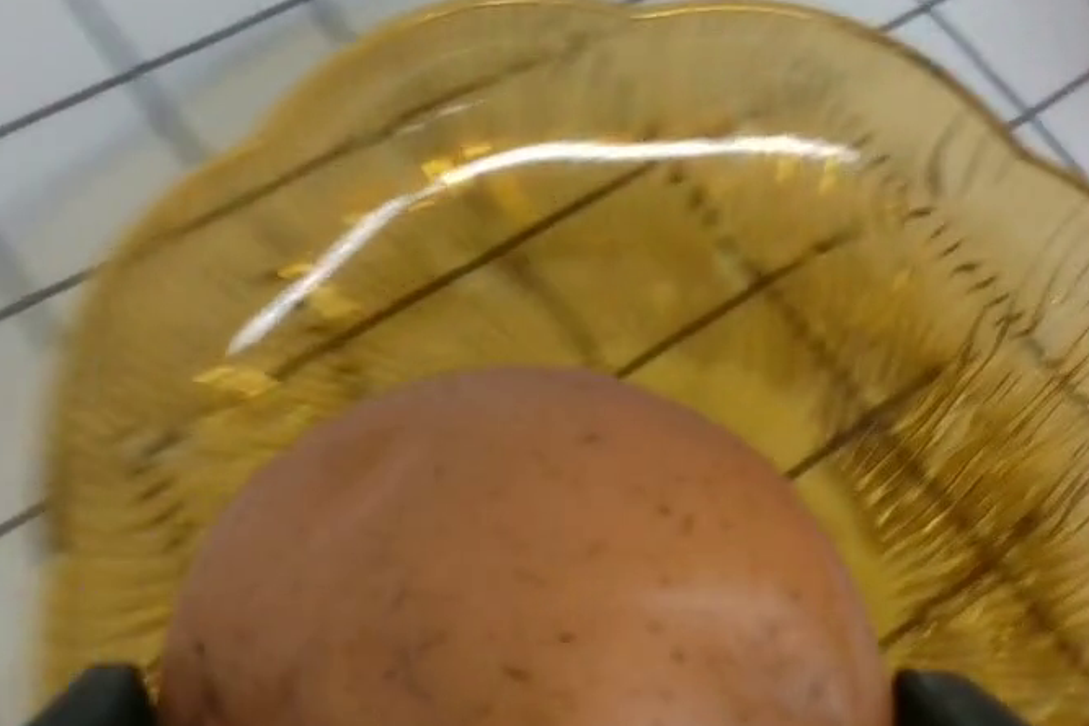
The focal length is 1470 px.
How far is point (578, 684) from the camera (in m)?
0.089
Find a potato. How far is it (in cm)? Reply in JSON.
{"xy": [526, 702], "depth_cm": 8.9}
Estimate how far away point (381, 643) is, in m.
0.092
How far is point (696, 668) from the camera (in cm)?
9.1
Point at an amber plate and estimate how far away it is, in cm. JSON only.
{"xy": [686, 196], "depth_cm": 34.1}
